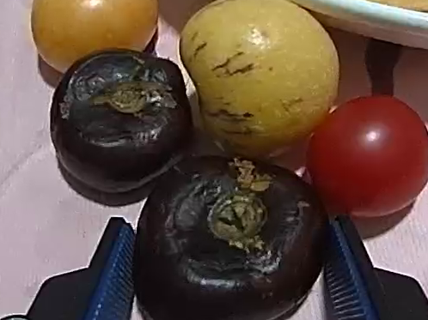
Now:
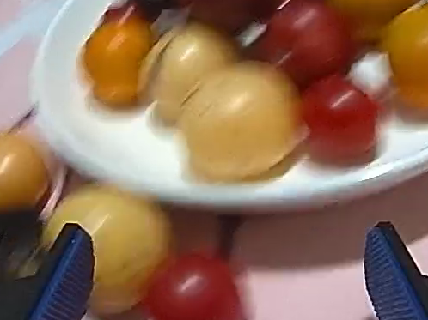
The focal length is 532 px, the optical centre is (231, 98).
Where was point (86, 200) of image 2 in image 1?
[248, 7]
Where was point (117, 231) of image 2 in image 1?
[294, 51]
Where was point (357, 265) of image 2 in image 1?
out of view
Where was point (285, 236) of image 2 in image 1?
out of view
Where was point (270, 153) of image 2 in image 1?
out of view
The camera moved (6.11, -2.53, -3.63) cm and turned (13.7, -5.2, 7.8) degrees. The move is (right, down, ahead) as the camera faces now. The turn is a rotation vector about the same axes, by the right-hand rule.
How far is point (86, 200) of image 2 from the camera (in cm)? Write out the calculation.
Match in image 1: (248, 7)
Lens distortion: too large to triangulate
Estimated depth ≈ 16.4 cm
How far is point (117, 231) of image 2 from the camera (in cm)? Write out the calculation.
Match in image 1: (294, 51)
Lens distortion: too large to triangulate
Estimated depth ≈ 15.7 cm
